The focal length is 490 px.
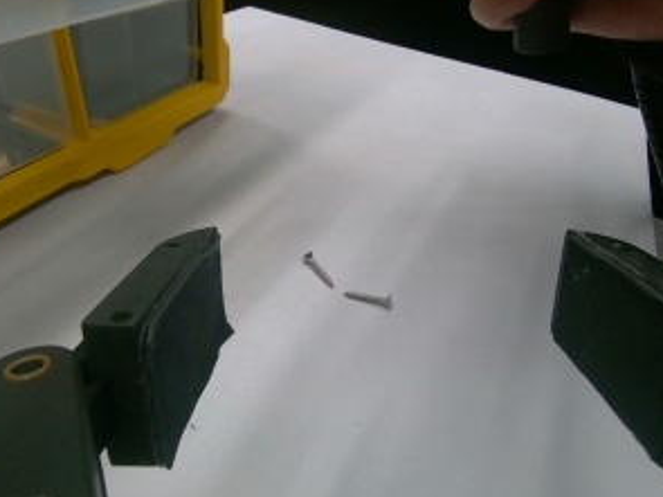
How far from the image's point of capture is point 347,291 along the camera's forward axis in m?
0.260

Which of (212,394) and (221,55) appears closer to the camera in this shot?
(212,394)

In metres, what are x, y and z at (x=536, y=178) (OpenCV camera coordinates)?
(0.158, -0.054, 0.374)

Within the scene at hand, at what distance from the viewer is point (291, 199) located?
319 millimetres

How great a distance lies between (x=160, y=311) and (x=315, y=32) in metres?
0.575

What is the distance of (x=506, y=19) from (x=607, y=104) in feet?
1.206

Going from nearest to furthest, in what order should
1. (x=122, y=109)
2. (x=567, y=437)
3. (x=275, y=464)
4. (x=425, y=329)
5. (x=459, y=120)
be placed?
(x=275, y=464) < (x=567, y=437) < (x=425, y=329) < (x=122, y=109) < (x=459, y=120)

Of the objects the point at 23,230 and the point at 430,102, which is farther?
the point at 430,102

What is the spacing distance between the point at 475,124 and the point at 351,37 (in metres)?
0.228

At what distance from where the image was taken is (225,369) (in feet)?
0.703

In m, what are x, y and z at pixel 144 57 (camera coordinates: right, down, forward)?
(-0.123, -0.126, 0.325)

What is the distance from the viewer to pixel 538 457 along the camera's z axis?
7.75 inches

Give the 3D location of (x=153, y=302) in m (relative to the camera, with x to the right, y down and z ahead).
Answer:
(-0.026, 0.008, 0.071)

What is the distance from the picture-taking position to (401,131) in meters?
0.409

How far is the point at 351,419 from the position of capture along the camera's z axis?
0.202 meters

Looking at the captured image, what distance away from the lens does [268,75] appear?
1.530 ft

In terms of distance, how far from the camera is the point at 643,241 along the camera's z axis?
0.324 metres

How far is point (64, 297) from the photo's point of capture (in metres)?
0.235

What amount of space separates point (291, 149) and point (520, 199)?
0.563 feet

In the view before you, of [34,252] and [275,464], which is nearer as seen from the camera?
[275,464]

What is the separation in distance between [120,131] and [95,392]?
0.930ft

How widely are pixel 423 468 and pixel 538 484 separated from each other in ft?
0.149

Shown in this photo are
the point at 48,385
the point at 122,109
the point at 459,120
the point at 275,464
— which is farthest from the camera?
the point at 459,120
